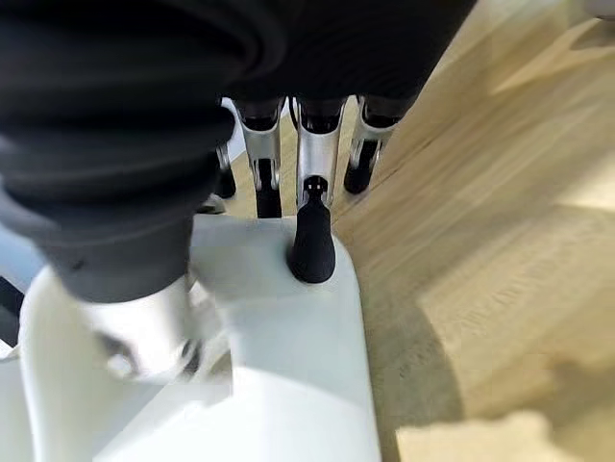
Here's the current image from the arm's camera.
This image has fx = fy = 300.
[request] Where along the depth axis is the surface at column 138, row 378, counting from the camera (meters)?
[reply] around 0.092 meters
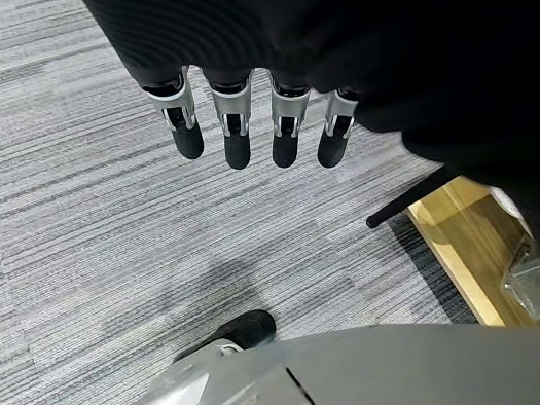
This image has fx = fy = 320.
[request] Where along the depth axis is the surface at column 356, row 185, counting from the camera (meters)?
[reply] around 0.712 meters
